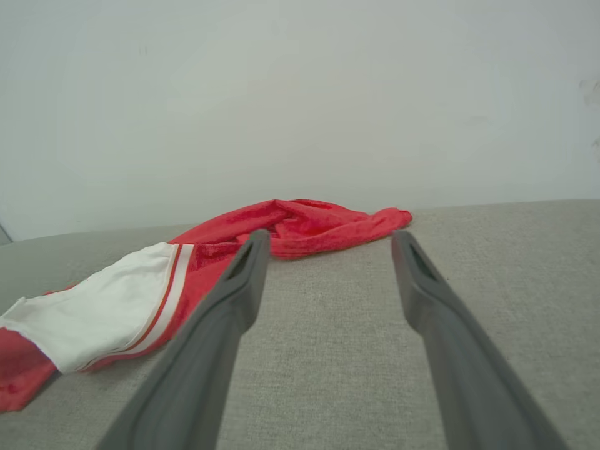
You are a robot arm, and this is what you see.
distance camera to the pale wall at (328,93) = 50.4 cm
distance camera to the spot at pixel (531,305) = 22.3 cm
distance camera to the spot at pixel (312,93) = 50.9 cm
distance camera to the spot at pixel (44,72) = 58.9 cm
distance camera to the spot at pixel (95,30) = 53.1 cm
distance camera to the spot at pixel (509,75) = 43.5 cm
